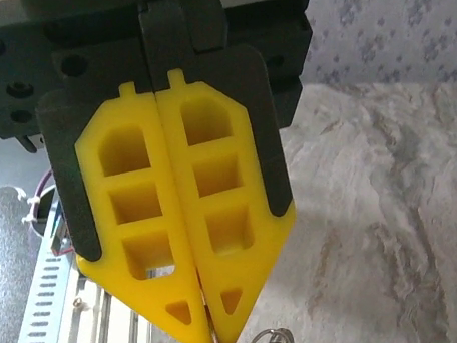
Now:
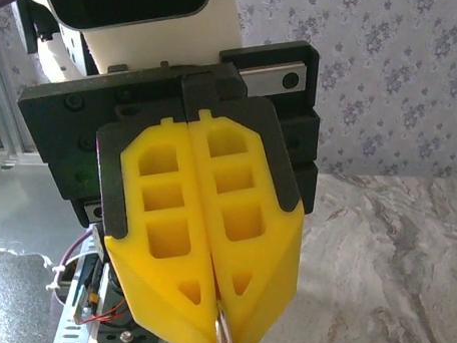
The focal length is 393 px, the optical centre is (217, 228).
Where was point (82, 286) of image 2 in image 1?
[60, 216]
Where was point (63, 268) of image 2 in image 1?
[38, 199]
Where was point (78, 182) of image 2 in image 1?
moved
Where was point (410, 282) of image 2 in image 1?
[409, 195]
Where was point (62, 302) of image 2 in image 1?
[40, 234]
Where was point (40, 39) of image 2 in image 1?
out of view
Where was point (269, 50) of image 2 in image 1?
moved
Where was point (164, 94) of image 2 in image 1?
moved
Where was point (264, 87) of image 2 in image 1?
moved
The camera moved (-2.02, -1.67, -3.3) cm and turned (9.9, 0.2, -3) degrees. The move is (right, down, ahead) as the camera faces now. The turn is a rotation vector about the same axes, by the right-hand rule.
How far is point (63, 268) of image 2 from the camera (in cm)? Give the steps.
Match in image 1: (38, 199)
Lens distortion: small
Without the rotation = (38, 199) rotated by (-9.9, -0.2, 3) degrees = (36, 258)
Parallax in x = 36 − 63 = -27 px
Pixels from centre = 36 − 217 = -181 px
Depth = (focal length × move right − pixels from centre × move ahead) / parallax = (393 × (-2.02) − (-181) × (-3.3)) / (-27) = (-793.86 − 597.3) / (-27) = -1391.16 / (-27) = 51.5 cm
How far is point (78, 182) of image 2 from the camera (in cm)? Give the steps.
Match in image 1: it moved, so can't triangulate
Depth ≈ 14.4 cm
